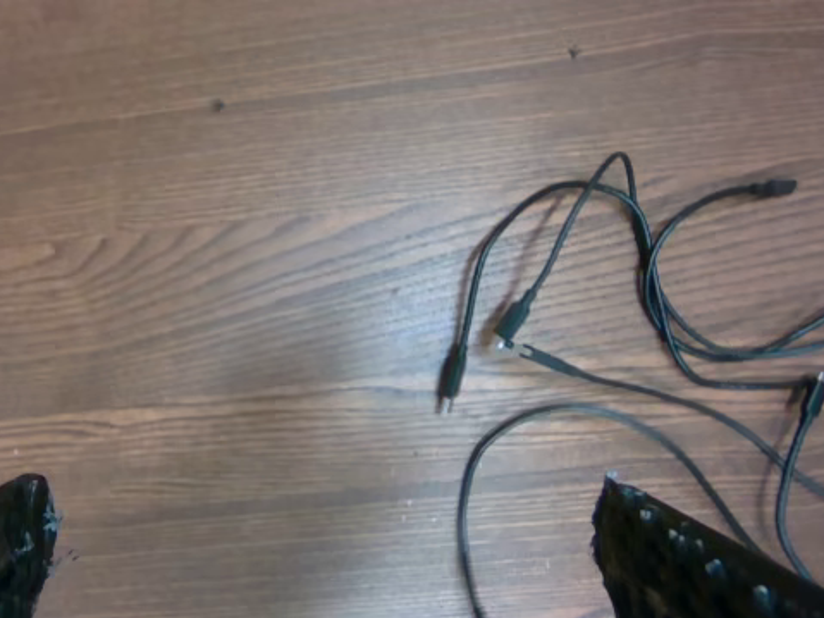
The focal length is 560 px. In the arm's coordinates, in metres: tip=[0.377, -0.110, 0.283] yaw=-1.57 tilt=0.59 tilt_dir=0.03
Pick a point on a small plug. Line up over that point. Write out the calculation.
Small plug: at (774, 188)
Spot straight below the gripper: (337, 419)
Offset right in the picture ≈ 0.307 m
Offset up in the picture ≈ 0.162 m
Picture right, in the arm's axes = (cos(yaw), sin(yaw)) = (cos(-1.57), sin(-1.57)) = (0.001, -1.000)
Picture up, in the arm's axes = (-sin(yaw), cos(yaw)) = (1.000, 0.001)
Move = offset right × picture right + offset up × picture up = 0.307 × (0.001, -1.000) + 0.162 × (1.000, 0.001) = (0.162, -0.307) m
Goal = tip + move = (0.377, -0.110) + (0.162, -0.307) = (0.539, -0.417) m
Length of the move = √(0.162² + (-0.307)²) = 0.347 m
Lined up before the move (within 0.02 m)? 0.347 ≥ 0.02, so no
